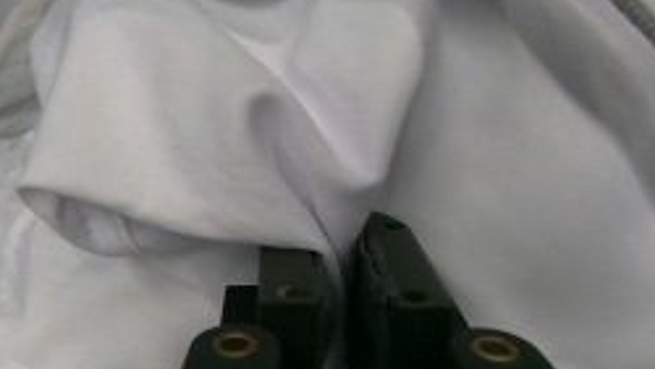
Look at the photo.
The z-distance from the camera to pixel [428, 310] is 0.07 m.
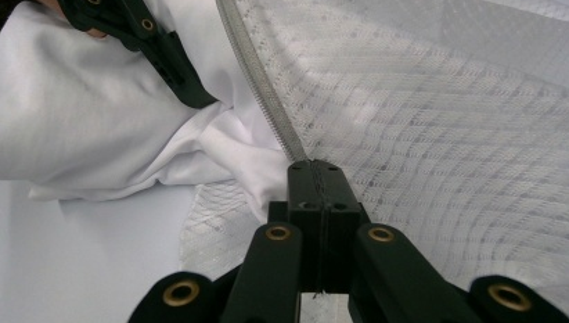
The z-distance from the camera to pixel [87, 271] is 0.15 m.
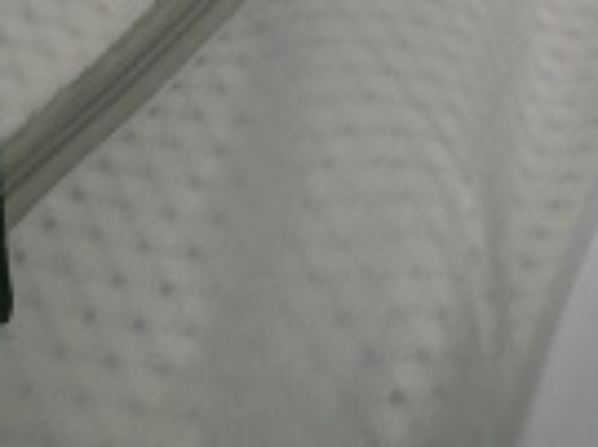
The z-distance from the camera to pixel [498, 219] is 0.16 m.
